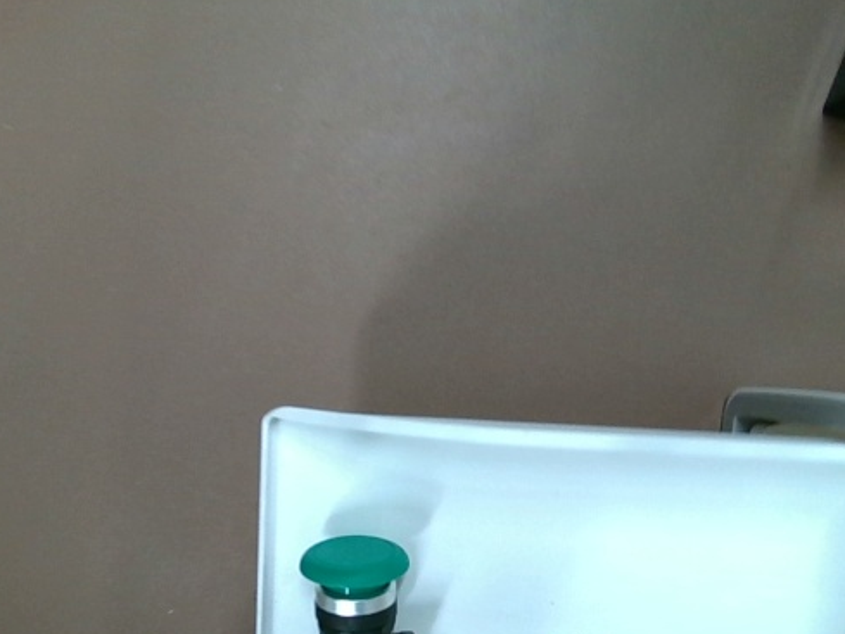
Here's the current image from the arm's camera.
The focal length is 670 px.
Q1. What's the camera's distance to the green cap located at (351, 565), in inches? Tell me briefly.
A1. The green cap located at (351, 565) has a depth from the camera of 9.1 in.

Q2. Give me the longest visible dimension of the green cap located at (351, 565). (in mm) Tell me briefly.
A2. The longest measurement of the green cap located at (351, 565) is around 37 mm.

